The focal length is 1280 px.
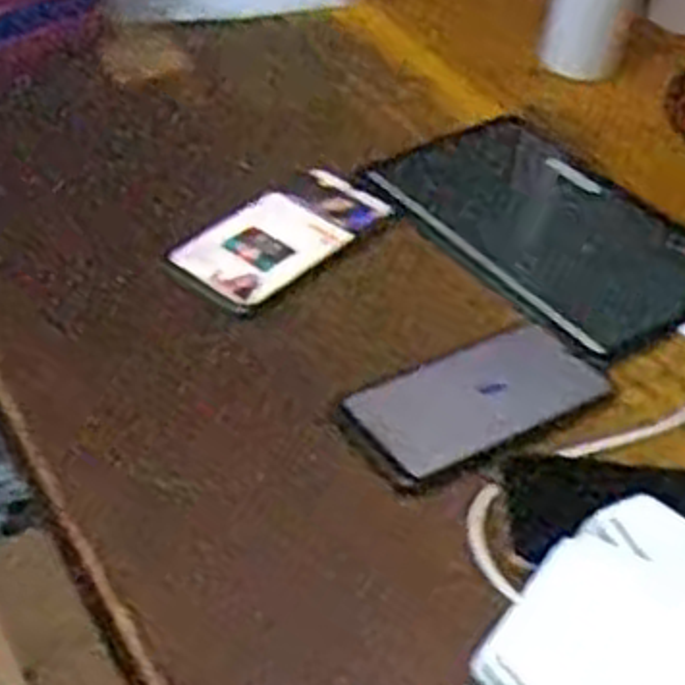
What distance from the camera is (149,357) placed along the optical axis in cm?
78.1

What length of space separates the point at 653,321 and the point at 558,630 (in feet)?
0.923

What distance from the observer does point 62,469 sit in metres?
0.724

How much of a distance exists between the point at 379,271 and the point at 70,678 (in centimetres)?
45.3

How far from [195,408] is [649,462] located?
0.876ft

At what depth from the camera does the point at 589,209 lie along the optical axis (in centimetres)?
95.1

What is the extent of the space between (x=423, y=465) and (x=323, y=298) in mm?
154

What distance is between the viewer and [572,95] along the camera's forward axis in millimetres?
1086

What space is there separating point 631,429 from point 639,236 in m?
0.187

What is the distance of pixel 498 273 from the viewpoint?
88.0cm

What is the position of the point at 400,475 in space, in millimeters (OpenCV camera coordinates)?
(32, 75, 745)

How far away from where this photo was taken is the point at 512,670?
64.0cm

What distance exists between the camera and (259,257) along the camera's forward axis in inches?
33.91

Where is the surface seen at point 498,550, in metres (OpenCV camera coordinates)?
(0.082, 0.111, 0.708)

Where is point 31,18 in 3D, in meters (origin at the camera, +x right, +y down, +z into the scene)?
(-0.249, -0.261, 0.997)

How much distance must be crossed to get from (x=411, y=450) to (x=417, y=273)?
0.157 metres

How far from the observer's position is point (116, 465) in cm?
73.3

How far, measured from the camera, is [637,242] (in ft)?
3.039
